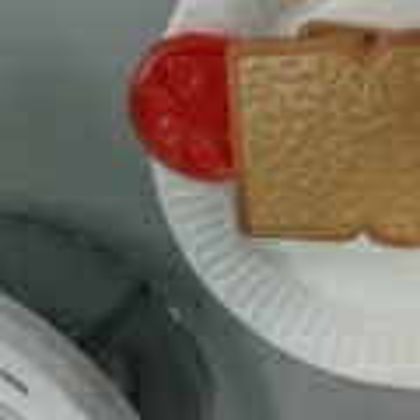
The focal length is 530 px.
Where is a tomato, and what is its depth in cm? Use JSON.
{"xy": [180, 92], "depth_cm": 23.1}
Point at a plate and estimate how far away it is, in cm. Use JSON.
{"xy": [351, 309], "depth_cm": 26.6}
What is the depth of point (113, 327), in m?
0.29
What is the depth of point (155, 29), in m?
0.25
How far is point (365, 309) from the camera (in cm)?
26.4
